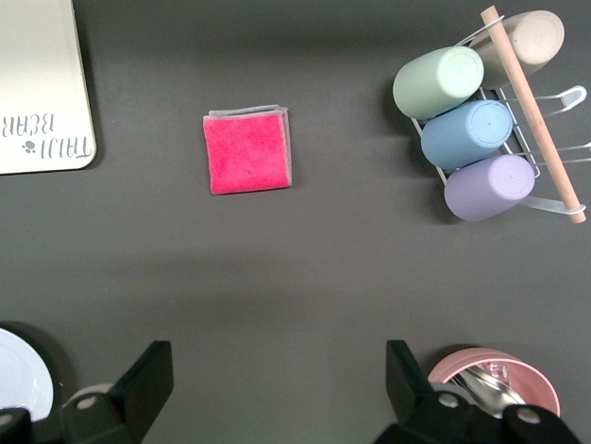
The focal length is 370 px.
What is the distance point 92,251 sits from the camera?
1.917 ft

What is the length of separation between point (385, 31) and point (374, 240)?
1.001 ft

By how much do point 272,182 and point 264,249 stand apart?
108 mm

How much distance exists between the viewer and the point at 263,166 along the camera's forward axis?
539 mm

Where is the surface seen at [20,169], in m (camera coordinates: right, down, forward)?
(-0.426, -0.081, 0.561)

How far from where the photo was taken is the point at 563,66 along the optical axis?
523mm

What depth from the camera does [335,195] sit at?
0.561m

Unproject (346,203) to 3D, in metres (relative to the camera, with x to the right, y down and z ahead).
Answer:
(0.079, -0.028, 0.563)

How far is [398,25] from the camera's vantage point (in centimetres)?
51.7

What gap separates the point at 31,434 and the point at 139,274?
1.716ft

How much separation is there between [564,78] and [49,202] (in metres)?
0.799

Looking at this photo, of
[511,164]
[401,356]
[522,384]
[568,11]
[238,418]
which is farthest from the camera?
[238,418]

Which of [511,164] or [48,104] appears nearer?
[511,164]

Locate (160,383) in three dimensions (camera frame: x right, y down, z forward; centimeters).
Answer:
(-5.2, 6.1, 13.8)

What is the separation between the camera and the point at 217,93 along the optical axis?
0.536 metres

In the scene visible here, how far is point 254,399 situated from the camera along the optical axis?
2.043 ft

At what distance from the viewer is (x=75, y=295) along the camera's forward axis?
0.598m

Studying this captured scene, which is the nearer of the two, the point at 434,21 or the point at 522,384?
the point at 434,21

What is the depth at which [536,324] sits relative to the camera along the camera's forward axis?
591 millimetres

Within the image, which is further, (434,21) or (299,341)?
(299,341)

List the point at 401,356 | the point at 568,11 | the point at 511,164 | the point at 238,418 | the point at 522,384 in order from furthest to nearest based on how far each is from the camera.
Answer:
the point at 238,418, the point at 522,384, the point at 568,11, the point at 511,164, the point at 401,356

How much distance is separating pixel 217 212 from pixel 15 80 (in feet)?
1.164

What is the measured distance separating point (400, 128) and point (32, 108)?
0.553 metres
